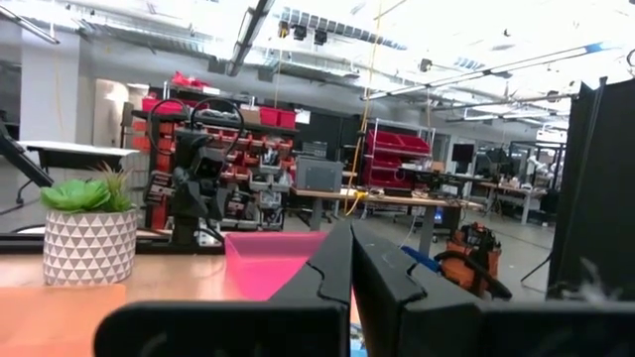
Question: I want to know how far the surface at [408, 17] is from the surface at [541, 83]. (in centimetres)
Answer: About 285 cm.

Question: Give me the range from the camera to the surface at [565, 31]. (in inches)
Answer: About 134 in.

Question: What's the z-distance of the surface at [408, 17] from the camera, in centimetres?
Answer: About 384 cm.

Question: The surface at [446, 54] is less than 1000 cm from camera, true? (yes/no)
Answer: Yes.

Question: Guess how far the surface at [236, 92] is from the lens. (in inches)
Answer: About 211 in.

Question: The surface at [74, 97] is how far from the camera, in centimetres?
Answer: About 488 cm.

